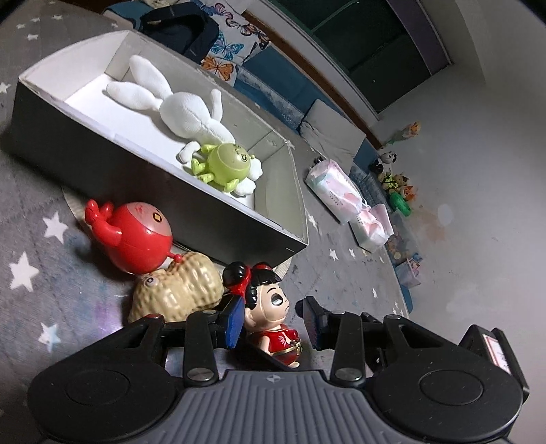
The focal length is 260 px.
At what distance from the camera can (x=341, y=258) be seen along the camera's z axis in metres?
0.439

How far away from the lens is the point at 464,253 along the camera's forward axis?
5.492 ft

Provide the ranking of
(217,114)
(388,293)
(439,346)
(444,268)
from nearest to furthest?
1. (439,346)
2. (217,114)
3. (388,293)
4. (444,268)

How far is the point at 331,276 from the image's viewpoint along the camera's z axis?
381 mm

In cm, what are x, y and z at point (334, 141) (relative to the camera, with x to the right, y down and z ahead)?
(48.8, -80.2, 192.9)

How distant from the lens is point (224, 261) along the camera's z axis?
234mm

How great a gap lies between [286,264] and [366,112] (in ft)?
9.517

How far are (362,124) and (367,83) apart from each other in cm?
55.5

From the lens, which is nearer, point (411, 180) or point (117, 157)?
point (117, 157)

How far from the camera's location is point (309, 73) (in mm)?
1920

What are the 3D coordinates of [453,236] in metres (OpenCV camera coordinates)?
(1.521, -0.029, 1.787)

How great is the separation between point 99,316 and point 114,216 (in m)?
0.066

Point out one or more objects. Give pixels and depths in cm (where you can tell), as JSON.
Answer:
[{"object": "star-patterned tablecloth", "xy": [31, 259]}, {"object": "pink tissue packs", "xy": [334, 191], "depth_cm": 48.0}, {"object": "red round toy", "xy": [137, 239], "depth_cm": 13.4}, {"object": "peanut-shaped toy", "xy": [177, 293], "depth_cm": 14.6}, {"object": "white plush rabbit", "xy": [184, 109], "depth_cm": 24.0}, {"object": "green round toy", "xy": [225, 164], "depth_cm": 24.9}]

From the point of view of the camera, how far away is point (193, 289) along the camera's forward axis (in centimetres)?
15.7

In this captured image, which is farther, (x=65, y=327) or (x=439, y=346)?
(x=65, y=327)

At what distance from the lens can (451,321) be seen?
1.604 meters

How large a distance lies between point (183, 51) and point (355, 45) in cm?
206.2

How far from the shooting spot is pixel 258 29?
1.215m
